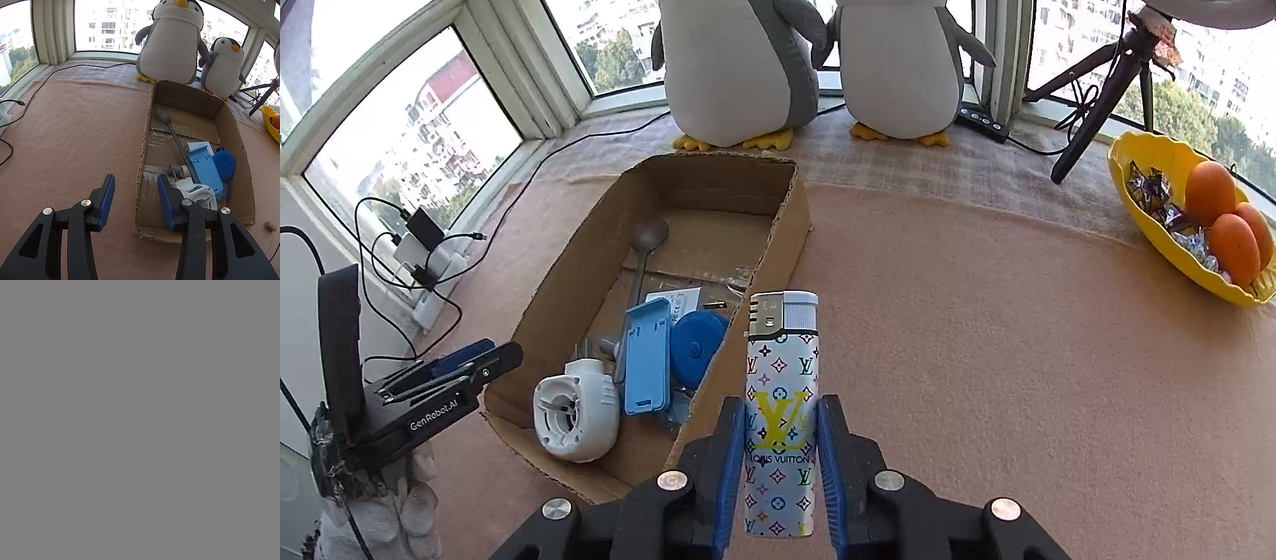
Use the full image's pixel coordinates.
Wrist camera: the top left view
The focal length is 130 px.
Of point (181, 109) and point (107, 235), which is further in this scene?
point (181, 109)

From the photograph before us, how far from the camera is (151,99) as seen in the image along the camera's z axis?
204 millimetres

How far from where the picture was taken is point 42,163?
0.17 metres

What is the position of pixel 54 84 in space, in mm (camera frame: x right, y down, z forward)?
(-242, -161, 301)

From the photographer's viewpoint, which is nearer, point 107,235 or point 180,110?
point 107,235

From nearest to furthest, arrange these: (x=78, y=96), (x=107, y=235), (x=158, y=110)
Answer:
(x=107, y=235) < (x=158, y=110) < (x=78, y=96)

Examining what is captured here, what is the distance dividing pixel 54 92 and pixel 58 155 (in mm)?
197

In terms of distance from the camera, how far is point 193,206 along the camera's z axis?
2.83 inches

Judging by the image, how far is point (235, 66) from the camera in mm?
274

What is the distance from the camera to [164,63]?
30.2 cm

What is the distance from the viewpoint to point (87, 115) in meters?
0.25

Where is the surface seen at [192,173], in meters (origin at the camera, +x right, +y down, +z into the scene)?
(0.076, 0.048, 0.176)

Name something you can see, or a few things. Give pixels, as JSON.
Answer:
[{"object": "white-framed bay windows", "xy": [104, 28]}]

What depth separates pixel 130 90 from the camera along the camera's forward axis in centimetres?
31.5

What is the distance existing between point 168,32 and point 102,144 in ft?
1.00

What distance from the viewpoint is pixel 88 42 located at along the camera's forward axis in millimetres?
391

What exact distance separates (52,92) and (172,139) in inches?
12.52

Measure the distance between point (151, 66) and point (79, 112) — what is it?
0.22 m
